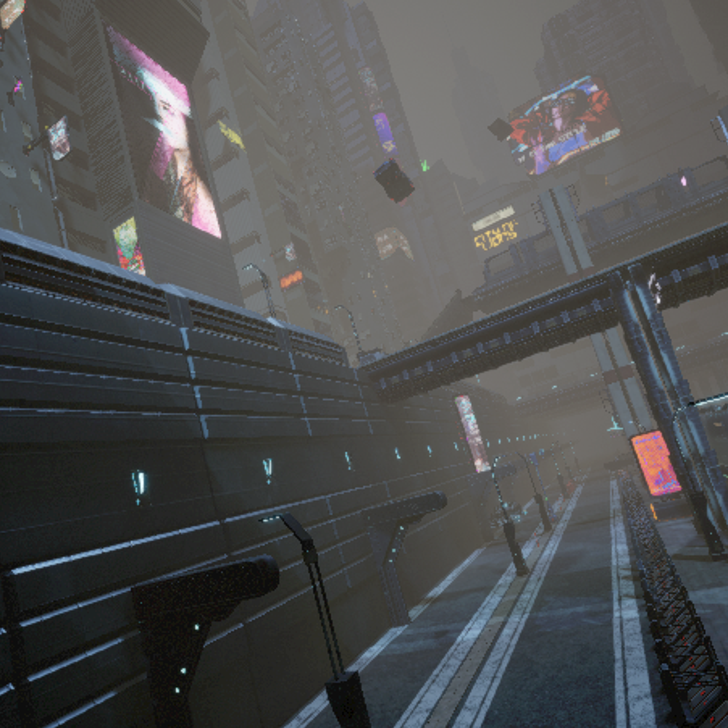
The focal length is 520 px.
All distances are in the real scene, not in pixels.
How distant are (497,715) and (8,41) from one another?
4070 cm

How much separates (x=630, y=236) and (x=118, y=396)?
4586 cm

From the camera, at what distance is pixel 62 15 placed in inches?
1516

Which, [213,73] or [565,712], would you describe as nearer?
[565,712]

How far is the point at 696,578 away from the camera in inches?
685

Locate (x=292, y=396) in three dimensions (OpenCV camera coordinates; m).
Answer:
(-2.82, 1.32, 20.13)

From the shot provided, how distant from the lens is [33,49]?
113 feet

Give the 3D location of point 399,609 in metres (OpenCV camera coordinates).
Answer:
(1.46, 10.25, 20.79)

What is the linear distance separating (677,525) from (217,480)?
2380 centimetres

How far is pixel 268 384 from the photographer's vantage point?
1886 centimetres

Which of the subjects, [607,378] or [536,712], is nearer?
[536,712]

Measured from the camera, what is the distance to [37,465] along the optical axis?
10.3 metres

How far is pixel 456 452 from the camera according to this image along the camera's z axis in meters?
38.9

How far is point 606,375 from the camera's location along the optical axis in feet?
146

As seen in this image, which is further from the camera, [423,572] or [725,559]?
[423,572]

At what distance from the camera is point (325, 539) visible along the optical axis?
18.5 m

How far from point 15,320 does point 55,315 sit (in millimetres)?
963

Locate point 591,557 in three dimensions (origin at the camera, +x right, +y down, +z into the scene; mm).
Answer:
(10705, 9202, 24131)

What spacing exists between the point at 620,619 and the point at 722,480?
907 cm

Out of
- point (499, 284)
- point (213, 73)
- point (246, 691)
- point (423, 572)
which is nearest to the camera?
point (246, 691)

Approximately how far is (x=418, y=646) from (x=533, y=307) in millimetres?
16320

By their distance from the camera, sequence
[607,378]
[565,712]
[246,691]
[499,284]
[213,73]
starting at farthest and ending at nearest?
[213,73], [499,284], [607,378], [246,691], [565,712]

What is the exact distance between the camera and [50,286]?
12909 millimetres
